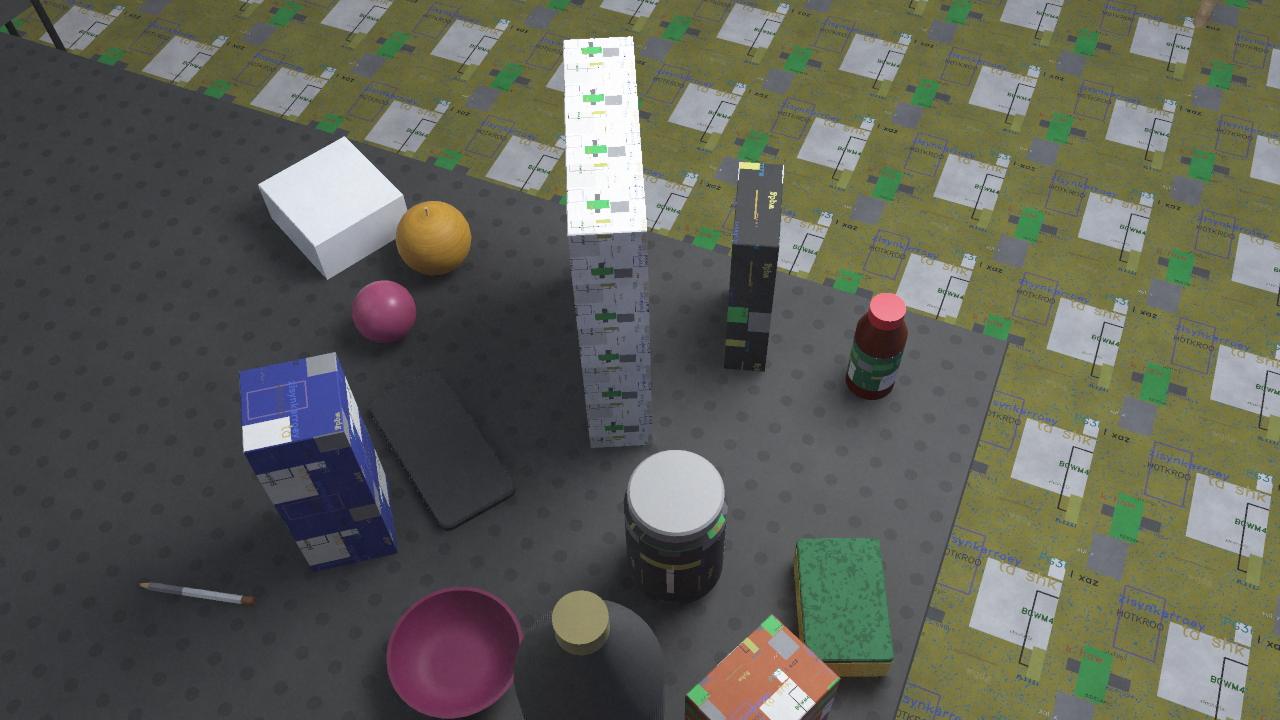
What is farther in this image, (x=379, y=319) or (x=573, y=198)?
(x=379, y=319)

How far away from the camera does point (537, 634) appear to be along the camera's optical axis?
0.670 m

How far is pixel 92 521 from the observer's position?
1008 mm

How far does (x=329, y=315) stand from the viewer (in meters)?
1.129

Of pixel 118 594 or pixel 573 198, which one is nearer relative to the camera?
pixel 573 198

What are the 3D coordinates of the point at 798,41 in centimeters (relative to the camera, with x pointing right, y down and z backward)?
(32.6, -65.5, -241.3)

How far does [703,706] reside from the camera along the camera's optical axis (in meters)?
0.778

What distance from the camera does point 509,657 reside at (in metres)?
0.916

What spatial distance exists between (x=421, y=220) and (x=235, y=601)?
38.2 cm

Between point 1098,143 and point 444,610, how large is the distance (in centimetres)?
176.0

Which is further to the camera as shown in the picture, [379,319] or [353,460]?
[379,319]

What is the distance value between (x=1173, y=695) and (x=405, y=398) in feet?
3.893

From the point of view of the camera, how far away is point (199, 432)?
3.466ft

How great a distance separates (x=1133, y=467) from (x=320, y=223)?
132.1cm

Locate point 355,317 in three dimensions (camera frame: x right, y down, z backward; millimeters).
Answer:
(-261, -39, -1076)

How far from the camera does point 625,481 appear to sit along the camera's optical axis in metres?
1.019

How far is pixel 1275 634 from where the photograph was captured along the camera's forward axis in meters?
1.673
